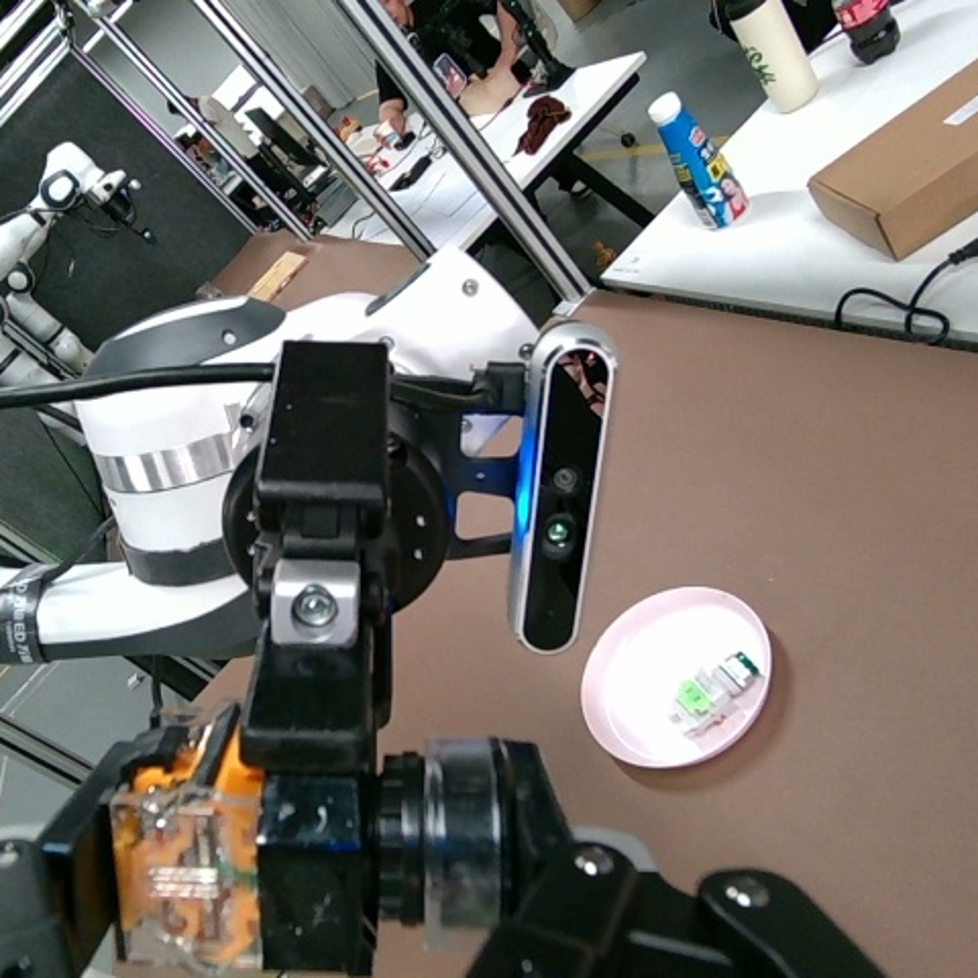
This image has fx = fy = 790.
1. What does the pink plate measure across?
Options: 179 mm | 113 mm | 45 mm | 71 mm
179 mm
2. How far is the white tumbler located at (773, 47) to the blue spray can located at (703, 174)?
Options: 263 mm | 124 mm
263 mm
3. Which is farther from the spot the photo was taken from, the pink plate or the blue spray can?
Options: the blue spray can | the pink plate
the blue spray can
